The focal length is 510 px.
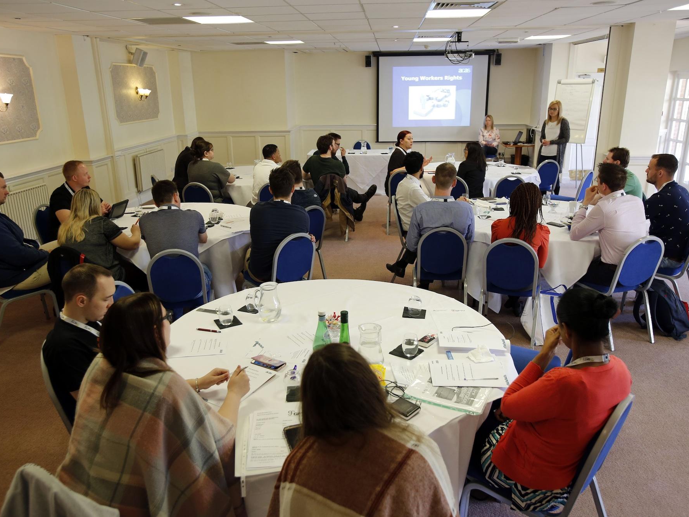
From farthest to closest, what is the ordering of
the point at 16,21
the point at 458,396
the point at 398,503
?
the point at 16,21 > the point at 458,396 > the point at 398,503

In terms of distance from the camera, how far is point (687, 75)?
9.39m

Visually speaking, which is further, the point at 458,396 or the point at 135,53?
the point at 135,53

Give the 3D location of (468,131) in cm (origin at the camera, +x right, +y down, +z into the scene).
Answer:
(288, -295, 1193)

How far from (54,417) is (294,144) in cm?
918

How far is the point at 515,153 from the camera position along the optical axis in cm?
1152

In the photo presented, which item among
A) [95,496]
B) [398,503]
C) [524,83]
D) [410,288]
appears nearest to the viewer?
[398,503]

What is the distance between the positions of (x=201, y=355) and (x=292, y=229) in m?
1.73

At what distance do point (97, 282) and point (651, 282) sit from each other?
401cm

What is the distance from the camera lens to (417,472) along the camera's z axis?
125cm

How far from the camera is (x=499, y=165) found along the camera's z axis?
785 cm

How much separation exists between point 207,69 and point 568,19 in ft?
24.2

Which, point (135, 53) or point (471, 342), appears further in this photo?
point (135, 53)

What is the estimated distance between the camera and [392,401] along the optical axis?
1998 millimetres

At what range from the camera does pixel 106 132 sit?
26.1 ft

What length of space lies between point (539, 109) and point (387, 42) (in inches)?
147

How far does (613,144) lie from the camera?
7769mm

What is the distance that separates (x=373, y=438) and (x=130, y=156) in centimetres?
859

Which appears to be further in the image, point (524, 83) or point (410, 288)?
point (524, 83)

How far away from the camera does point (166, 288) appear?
3642 millimetres

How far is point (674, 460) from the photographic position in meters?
2.83

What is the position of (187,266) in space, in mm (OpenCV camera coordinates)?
(-1112, 58, 3614)

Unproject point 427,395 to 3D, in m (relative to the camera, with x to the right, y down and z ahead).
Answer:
(0.33, 0.54, 2.04)
